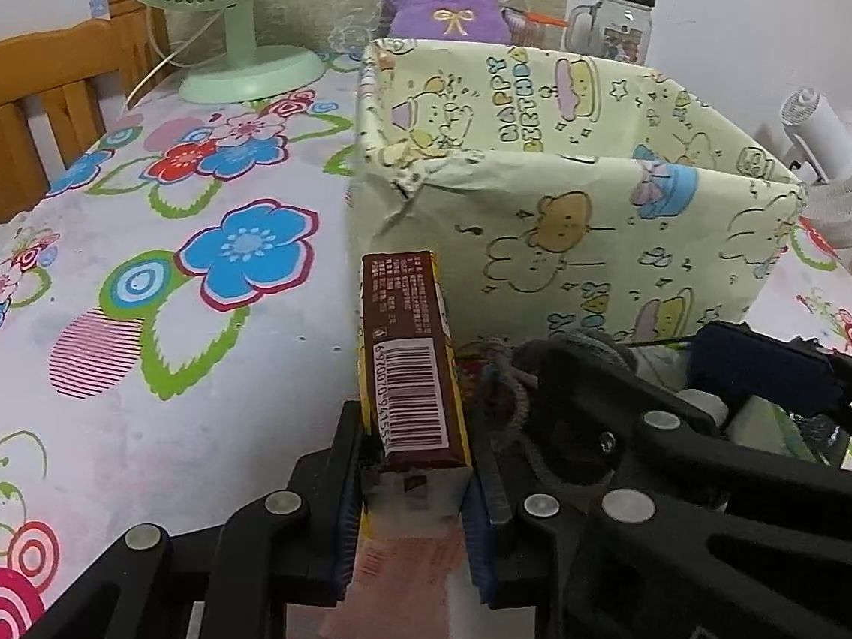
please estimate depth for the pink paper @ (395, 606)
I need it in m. Estimated at 0.119 m.
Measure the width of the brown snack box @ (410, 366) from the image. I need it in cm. 2.1 cm wide.
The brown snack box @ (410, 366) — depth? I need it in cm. Roughly 10.2 cm.
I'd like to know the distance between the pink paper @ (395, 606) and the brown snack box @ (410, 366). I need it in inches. About 3.2 in, straight-line.
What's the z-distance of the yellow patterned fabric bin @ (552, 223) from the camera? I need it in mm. 141 mm or so.
